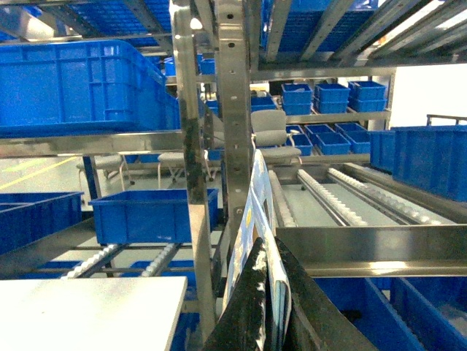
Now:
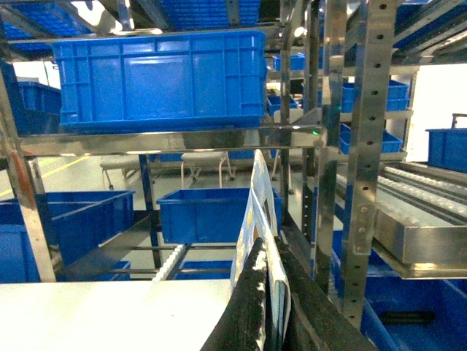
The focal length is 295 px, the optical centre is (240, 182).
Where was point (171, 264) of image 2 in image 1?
[90, 263]
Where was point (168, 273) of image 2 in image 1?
[81, 272]
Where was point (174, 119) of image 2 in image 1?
[43, 125]
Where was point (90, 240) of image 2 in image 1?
[21, 240]
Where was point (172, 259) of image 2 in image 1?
[94, 258]
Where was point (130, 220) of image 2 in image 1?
[77, 221]
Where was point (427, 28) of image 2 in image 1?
[342, 33]
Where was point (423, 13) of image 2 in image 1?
[322, 19]
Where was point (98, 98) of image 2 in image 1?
out of view
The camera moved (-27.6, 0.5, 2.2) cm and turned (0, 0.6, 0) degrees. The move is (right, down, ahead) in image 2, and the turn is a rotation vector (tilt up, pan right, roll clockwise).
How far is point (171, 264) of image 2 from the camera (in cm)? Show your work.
Same point in image 1: (90, 263)
Lens distortion: small
Without the rotation = (90, 263) rotated by (0, -0.6, 0) degrees = (86, 263)
Parallax in x = 86 - 171 = -85 px
Pixels from centre = 86 - 240 = -154 px
Depth = (focal length × move right - pixels from centre × move ahead) / parallax = (295 × (-27.6) - (-154) × 2.2) / (-85) = (-8142 - (-338.8)) / (-85) = -7803.2 / (-85) = 91.8 cm
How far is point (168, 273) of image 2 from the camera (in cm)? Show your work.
Same point in image 1: (81, 272)
Lens distortion: small
Without the rotation = (81, 272) rotated by (0, -0.6, 0) degrees = (77, 273)
Parallax in x = 77 - 168 = -91 px
Pixels from centre = 77 - 240 = -163 px
Depth = (focal length × move right - pixels from centre × move ahead) / parallax = (295 × (-27.6) - (-163) × 2.2) / (-91) = (-8142 - (-358.6)) / (-91) = -7783.4 / (-91) = 85.5 cm
